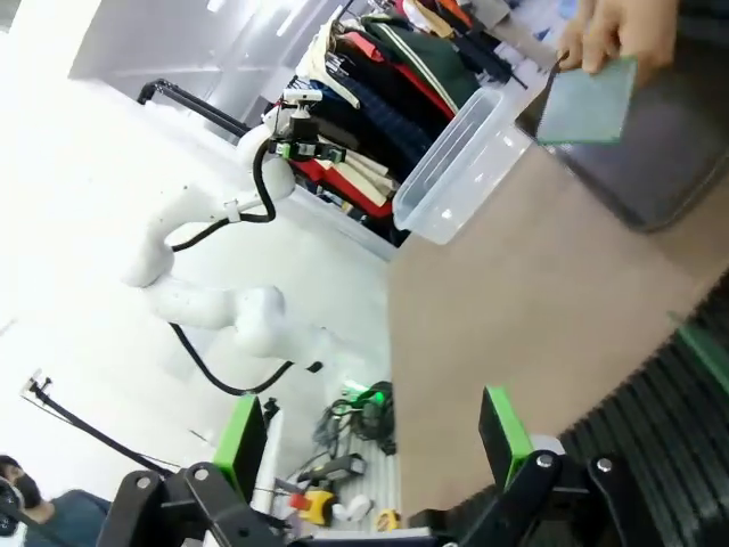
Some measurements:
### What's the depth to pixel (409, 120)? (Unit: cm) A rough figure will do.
179

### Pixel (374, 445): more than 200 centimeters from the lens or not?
no

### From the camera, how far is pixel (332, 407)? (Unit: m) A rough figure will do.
0.98

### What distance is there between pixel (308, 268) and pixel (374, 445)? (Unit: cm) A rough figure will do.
131

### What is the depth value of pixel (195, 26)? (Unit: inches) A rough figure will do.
103

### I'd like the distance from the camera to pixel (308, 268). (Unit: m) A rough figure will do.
2.08

